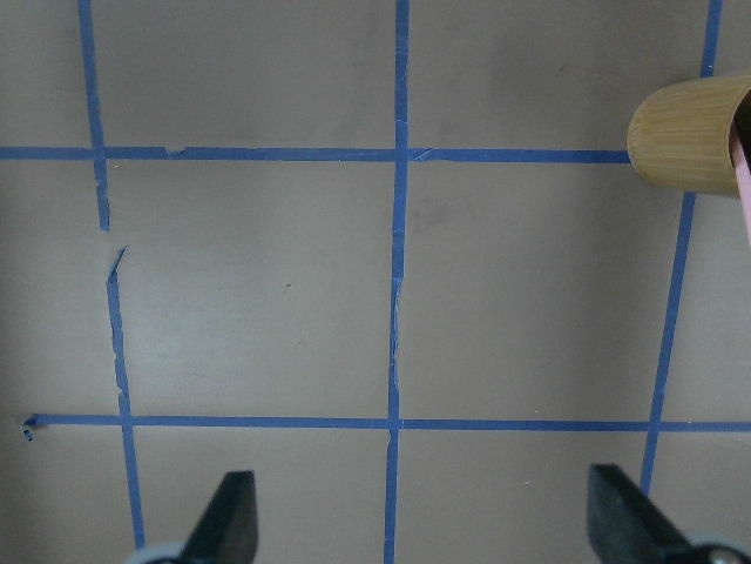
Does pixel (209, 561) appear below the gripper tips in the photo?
Yes.
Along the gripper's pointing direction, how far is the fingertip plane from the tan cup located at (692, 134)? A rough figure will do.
About 8 inches, forward only.
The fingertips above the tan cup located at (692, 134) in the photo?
No.
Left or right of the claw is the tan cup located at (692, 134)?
The answer is right.
